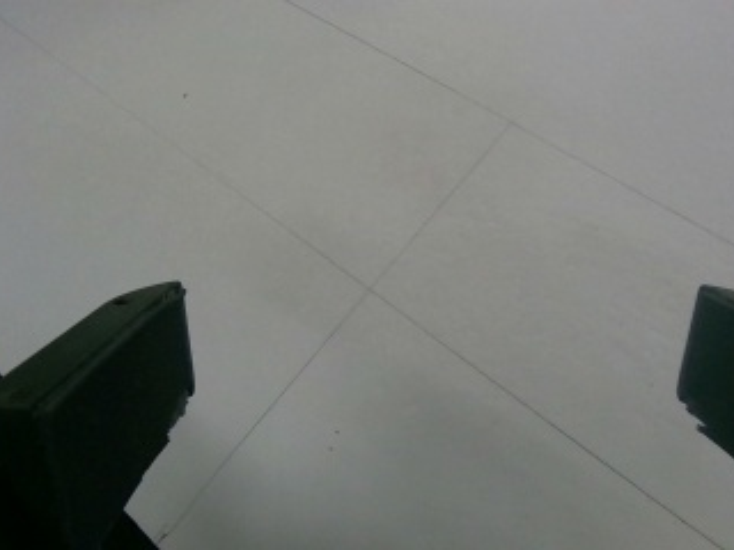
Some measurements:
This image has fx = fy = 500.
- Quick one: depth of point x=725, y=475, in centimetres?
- 15.0 centimeters
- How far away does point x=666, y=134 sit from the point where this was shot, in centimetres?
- 19.5 centimeters
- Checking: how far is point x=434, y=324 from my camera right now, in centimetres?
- 17.9 centimeters
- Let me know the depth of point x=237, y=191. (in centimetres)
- 20.8 centimeters
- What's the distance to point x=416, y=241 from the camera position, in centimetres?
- 19.1 centimeters
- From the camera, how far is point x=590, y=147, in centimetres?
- 19.7 centimeters
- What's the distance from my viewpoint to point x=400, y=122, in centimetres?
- 21.2 centimeters
